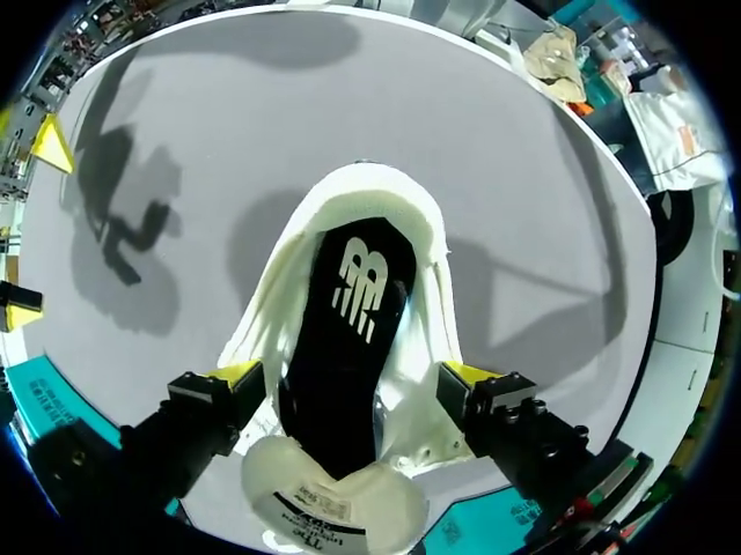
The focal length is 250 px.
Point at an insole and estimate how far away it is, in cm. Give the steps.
Position in the image: (364, 271)
Opposite edges: (298, 335), (387, 354)
Span in the image = sqrt((387 - 298)^2 + (354 - 335)^2) = 91 px
True span ≈ 5.6 cm
Distance = focal length * true span / span in the image = 250 * 5.6 / 91 = 15.4 cm
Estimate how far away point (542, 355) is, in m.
0.22
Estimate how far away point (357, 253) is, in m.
0.14
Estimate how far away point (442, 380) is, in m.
0.09
